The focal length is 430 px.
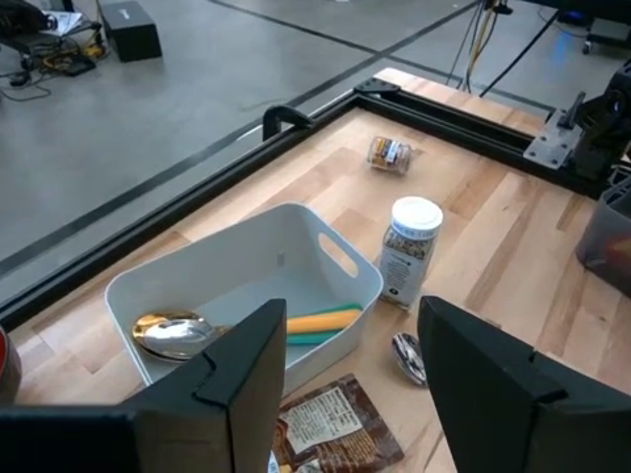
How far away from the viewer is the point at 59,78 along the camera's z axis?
2633mm

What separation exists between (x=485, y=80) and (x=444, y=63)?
1.035ft

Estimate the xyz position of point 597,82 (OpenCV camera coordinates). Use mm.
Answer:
(1986, -1089, 2980)

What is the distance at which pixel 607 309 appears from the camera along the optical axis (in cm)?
43.7

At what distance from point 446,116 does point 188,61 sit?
2629mm

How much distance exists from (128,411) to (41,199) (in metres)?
2.13

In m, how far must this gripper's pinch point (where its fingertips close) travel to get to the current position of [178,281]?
0.31

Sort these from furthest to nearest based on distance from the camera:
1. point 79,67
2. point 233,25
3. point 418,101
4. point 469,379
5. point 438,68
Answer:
point 233,25 → point 438,68 → point 79,67 → point 418,101 → point 469,379

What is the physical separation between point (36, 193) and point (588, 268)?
80.80 inches

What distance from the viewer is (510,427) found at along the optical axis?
2.57 inches

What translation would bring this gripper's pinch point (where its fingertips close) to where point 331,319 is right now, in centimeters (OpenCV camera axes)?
(0.4, 5.3, 26.5)

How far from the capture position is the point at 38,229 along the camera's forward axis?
1.68 metres

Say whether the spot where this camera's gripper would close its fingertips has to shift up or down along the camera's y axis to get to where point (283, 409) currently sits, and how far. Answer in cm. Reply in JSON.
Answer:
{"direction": "down", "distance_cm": 12.0}

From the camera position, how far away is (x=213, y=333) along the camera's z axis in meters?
0.38

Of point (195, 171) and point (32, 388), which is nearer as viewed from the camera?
point (32, 388)

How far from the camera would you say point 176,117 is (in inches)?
92.47

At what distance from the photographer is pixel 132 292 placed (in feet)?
1.16

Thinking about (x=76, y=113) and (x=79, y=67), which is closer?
(x=76, y=113)

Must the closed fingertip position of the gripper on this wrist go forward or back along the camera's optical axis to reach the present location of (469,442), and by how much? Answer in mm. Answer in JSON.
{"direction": "back", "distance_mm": 30}

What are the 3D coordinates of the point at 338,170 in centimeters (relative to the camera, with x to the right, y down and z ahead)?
(3.2, -9.2, 59.5)

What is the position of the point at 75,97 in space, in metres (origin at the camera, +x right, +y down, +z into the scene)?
(-1.397, -0.808, 2.466)

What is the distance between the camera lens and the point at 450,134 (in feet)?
2.15

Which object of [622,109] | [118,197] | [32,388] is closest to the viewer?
[32,388]

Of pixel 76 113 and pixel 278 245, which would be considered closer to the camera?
pixel 278 245

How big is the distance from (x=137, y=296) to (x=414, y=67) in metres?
2.99

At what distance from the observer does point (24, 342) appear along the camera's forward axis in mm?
385

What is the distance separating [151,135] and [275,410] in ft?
7.69
